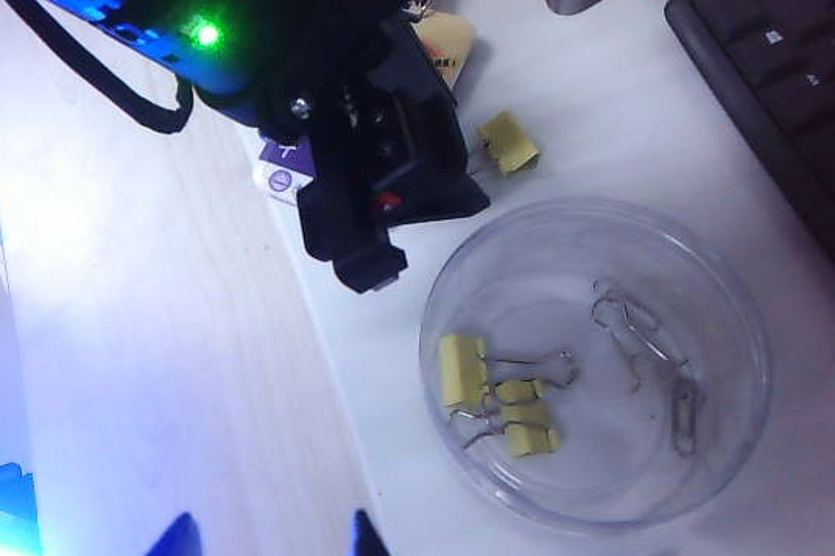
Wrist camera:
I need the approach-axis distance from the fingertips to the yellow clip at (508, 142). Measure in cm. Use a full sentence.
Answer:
The approach depth from the fingertips to the yellow clip at (508, 142) is about 21.8 cm.
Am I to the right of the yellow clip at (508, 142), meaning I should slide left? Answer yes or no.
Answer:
no
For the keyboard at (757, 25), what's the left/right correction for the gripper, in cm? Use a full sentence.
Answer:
Relative to the jaws, the side-to-side position of the keyboard at (757, 25) is 17.2 cm to the right.
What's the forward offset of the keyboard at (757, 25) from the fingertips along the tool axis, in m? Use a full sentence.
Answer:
Along the gripper's pointing direction, the keyboard at (757, 25) lies ahead of the fingertips by 0.236 m.
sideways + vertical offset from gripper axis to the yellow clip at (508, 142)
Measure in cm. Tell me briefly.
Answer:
Move 7.3 cm to the right and 3.8 cm down.
